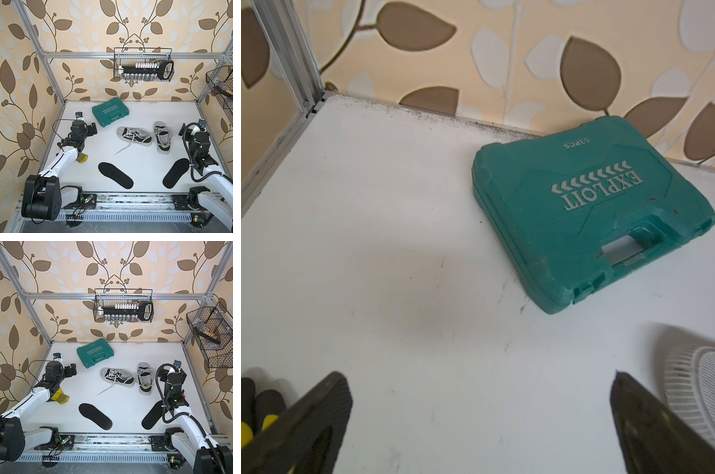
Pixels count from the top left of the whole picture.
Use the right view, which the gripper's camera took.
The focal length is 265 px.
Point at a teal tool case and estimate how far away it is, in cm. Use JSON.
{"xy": [590, 210], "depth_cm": 28.0}
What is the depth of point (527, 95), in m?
0.40
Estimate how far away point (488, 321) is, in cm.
26.2
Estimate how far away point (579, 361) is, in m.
0.25
